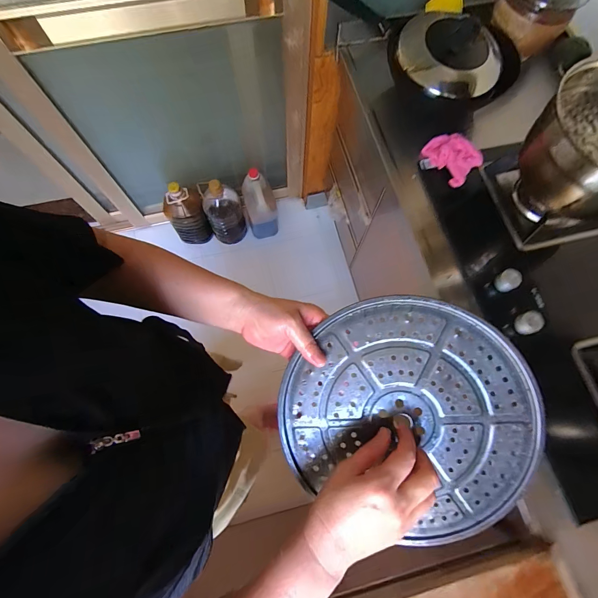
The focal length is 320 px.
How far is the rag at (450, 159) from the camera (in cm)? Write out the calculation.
Edges: (425, 145), (464, 183)
True span: about 12.9 cm
Span in the image = sqrt((464 - 425)^2 + (183 - 145)^2) = 54 px
Depth = focal length * true span / span in the image = 320 * 12.9 / 54 = 76.4 cm
